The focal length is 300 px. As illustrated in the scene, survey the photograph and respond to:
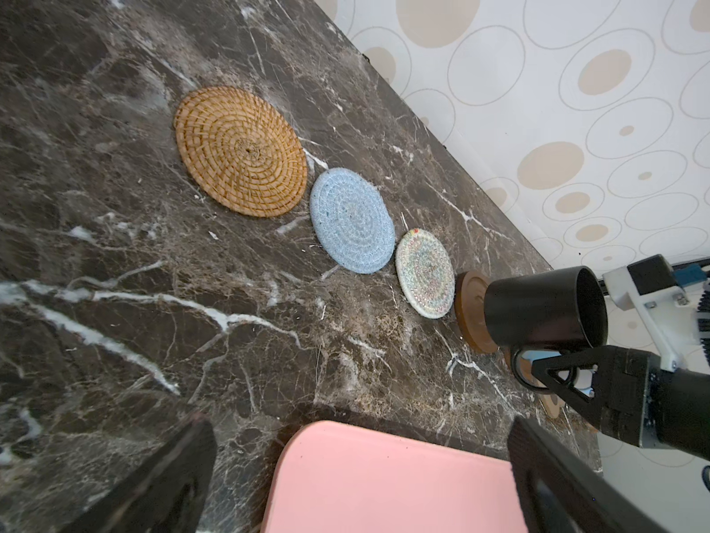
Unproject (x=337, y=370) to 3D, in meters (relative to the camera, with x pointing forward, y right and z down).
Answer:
(0.254, -0.015, 0.082)

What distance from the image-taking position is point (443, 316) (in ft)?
1.218

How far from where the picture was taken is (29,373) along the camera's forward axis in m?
0.146

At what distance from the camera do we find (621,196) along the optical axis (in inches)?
22.00

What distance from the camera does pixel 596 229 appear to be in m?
0.637

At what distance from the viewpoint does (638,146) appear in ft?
1.571

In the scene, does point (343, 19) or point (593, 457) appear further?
point (593, 457)

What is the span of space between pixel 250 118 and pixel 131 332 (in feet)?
0.578

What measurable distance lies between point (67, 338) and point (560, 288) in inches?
14.76

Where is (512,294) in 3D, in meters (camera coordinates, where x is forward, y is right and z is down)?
(0.328, 0.175, 0.029)

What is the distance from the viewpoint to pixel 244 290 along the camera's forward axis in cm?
22.1

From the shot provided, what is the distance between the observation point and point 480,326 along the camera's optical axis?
0.405 metres

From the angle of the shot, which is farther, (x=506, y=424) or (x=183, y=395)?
(x=506, y=424)

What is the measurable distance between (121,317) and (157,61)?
0.572 feet

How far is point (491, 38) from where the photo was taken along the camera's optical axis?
1.312 ft

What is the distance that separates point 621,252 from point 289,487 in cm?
83.3

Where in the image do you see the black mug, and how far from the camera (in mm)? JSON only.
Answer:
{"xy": [544, 304], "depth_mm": 297}

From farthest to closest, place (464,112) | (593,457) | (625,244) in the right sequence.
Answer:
(625,244), (593,457), (464,112)

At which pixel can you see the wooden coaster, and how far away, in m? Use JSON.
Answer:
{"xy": [471, 307], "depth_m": 0.402}
